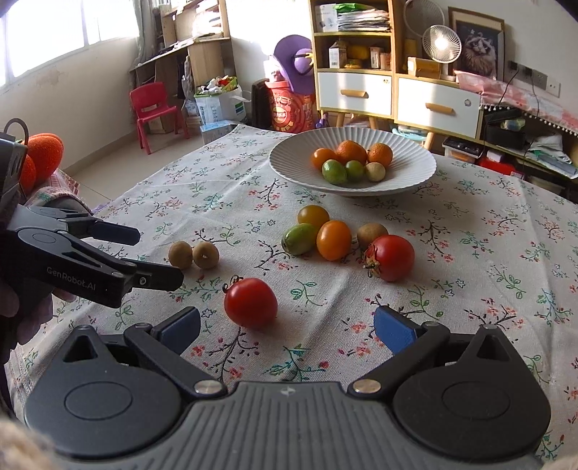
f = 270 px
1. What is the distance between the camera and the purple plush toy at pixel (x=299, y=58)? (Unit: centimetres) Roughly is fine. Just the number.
110
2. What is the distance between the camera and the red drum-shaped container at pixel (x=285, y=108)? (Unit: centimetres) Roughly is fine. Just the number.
132
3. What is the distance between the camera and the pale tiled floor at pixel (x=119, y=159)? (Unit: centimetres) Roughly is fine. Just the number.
169
